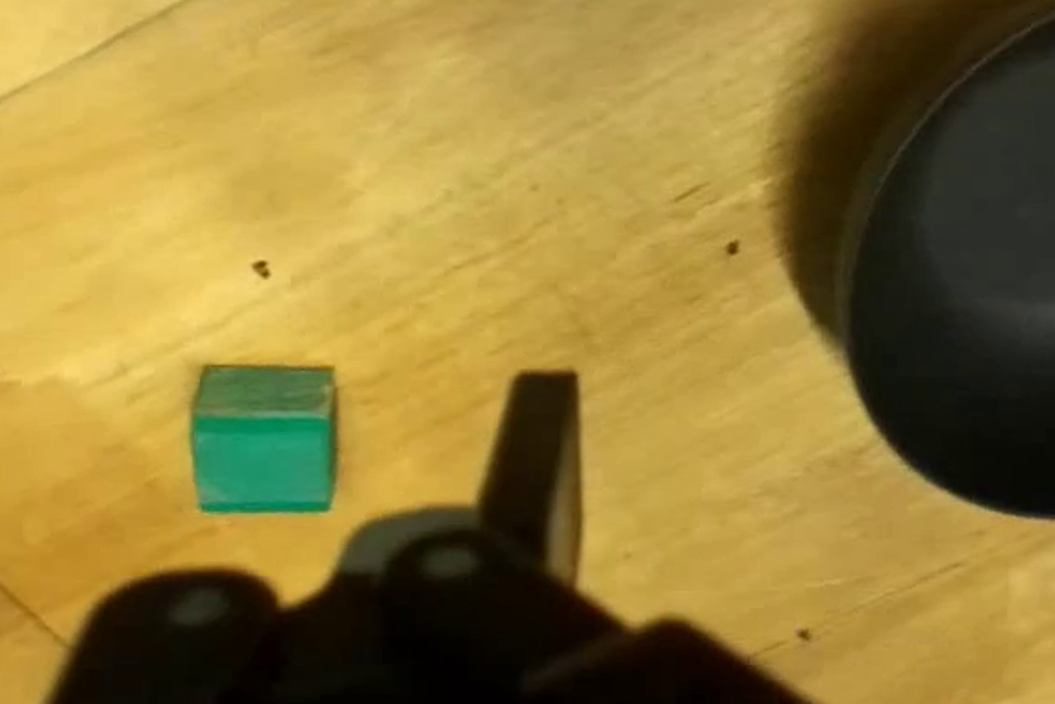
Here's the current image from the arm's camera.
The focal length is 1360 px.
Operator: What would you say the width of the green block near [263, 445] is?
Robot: Approximately 4.3 centimeters
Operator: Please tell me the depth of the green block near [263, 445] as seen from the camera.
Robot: Approximately 41.6 centimeters
